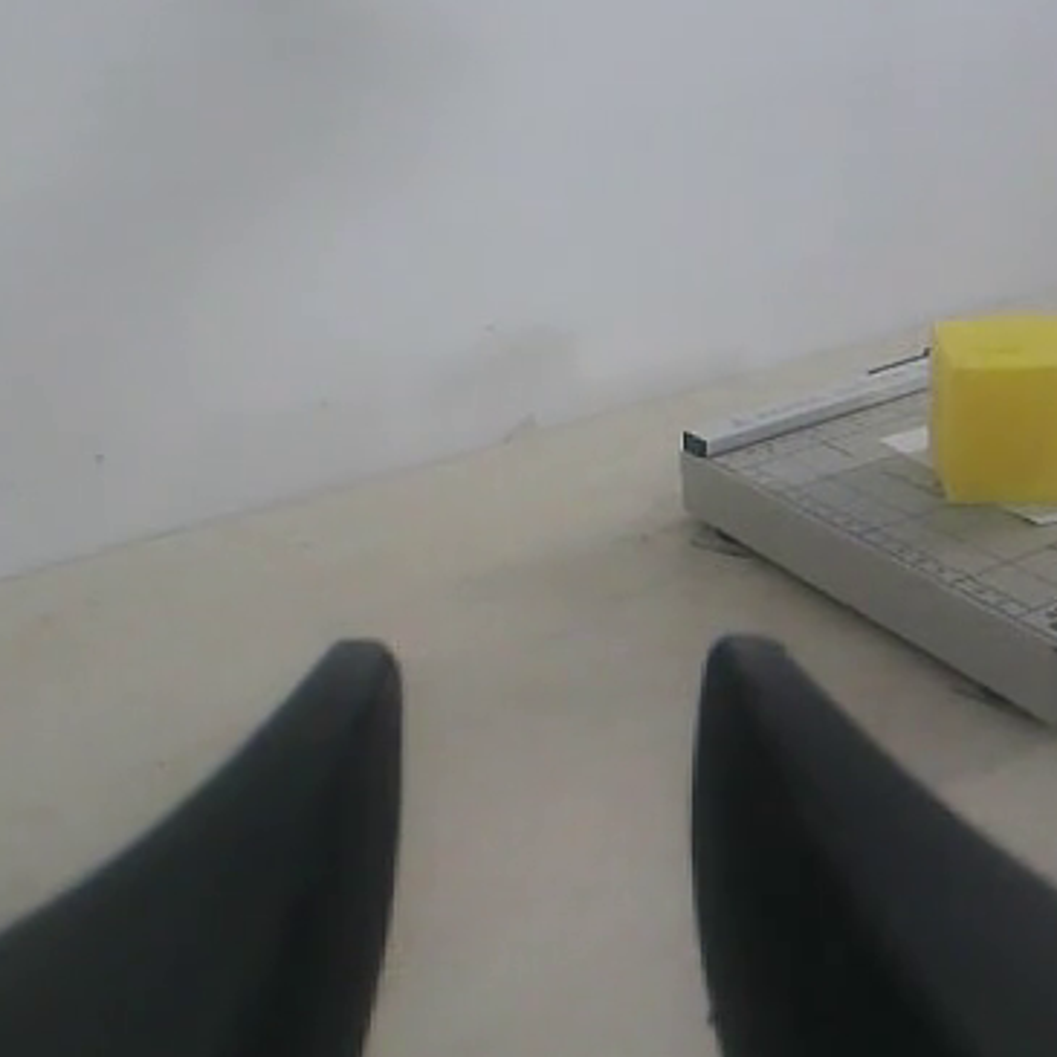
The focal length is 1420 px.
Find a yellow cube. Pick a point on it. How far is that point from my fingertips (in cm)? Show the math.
Where the fingertips would meet: pixel (583, 794), depth ~ 12.0 cm
Yellow cube: pixel (1020, 383), depth ~ 56.8 cm
Forward = object depth - fingertip depth = 56.8 - 12.0 = 44.8 cm
Right of the fingertips ~ 18.0 cm
Down from the fingertips ~ -4.4 cm
Straight-line distance = sqrt(forward**2 + right**2 + down**2) = sqrt(44.8**2 + 18.0**2 + (-4.4)**2) = 48.5 cm
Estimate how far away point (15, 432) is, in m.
0.649
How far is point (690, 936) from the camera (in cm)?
41.7
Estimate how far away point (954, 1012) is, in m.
0.064
